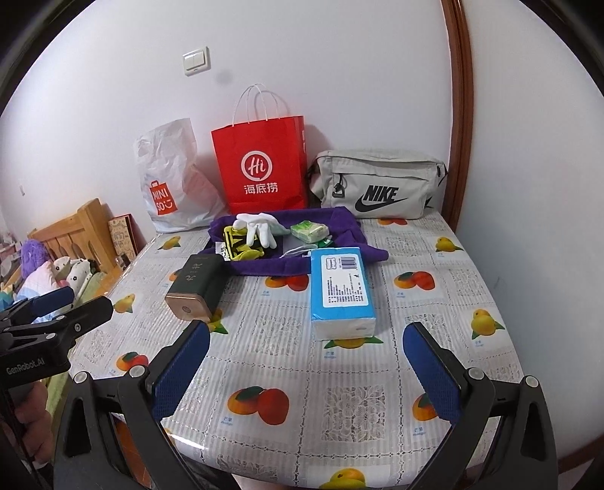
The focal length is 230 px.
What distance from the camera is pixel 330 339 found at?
33.2cm

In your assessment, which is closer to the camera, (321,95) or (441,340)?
(441,340)

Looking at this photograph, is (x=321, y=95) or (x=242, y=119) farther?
(x=242, y=119)

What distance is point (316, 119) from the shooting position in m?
0.599

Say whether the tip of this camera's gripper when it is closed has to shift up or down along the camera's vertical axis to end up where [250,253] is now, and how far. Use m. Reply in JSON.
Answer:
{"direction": "up", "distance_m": 0.042}

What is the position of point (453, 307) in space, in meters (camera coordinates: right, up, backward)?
(0.264, -0.092, -0.352)

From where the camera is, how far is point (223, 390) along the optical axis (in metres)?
0.275

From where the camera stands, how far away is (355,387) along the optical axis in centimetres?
26.8

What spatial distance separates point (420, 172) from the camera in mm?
549

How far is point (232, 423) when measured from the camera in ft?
0.766

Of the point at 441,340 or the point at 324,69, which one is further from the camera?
the point at 324,69

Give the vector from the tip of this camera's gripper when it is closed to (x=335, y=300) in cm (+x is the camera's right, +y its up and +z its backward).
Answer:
(3.8, -2.6, -19.4)

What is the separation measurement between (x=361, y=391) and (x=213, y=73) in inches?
33.48

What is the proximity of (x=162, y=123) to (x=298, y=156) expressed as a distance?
1.691ft

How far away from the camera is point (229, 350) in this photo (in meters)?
0.327

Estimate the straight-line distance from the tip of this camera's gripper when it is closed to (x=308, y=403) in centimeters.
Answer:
20.0

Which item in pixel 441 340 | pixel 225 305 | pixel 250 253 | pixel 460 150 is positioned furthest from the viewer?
pixel 460 150

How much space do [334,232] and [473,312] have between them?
349 millimetres

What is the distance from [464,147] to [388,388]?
71.0 centimetres

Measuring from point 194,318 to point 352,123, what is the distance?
64.5cm

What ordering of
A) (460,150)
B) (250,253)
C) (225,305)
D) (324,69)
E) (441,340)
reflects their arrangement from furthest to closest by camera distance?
1. (460,150)
2. (324,69)
3. (250,253)
4. (225,305)
5. (441,340)

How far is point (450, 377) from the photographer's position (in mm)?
64

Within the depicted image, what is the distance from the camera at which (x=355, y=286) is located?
341mm

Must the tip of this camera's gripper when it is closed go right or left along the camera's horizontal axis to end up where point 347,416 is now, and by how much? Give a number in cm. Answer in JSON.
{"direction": "right", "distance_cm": 4.9}

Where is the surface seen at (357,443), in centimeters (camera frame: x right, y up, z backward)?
(6.0, -22.4, -20.7)

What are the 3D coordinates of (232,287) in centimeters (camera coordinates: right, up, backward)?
(-14.8, -6.2, -44.5)

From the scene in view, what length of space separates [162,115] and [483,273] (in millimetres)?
1157
